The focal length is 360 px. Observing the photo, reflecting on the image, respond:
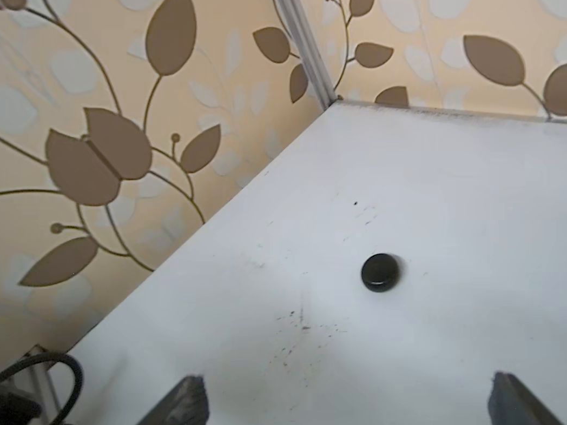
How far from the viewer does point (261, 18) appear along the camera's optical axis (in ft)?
2.543

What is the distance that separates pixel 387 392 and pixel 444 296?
0.116 meters

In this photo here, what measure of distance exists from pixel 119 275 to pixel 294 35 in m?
0.591

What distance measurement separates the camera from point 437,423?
32.0cm

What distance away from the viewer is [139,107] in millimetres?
687

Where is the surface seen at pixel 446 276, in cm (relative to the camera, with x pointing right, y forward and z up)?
(19.5, 41.1, -7.1)

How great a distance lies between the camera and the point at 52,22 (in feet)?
1.941

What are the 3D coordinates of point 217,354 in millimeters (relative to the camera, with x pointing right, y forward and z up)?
(-78, 501, -169)

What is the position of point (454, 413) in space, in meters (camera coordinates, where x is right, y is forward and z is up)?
(0.156, 0.318, -0.170)

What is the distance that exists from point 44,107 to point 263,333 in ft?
1.511

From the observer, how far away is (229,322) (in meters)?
0.530

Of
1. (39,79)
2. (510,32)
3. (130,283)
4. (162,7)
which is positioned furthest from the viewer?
(130,283)

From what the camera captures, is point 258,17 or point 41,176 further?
point 258,17

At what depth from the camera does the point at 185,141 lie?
75.1 cm

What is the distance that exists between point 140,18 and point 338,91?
0.436 meters

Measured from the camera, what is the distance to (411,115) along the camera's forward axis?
675 millimetres

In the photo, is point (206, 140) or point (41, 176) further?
point (206, 140)

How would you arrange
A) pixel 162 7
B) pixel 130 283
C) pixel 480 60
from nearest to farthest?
1. pixel 480 60
2. pixel 162 7
3. pixel 130 283

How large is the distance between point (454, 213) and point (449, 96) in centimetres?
28.3

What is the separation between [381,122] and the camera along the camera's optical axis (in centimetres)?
70.7

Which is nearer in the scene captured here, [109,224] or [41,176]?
[41,176]

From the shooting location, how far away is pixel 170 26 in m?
0.680

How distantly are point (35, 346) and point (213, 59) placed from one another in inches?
21.97
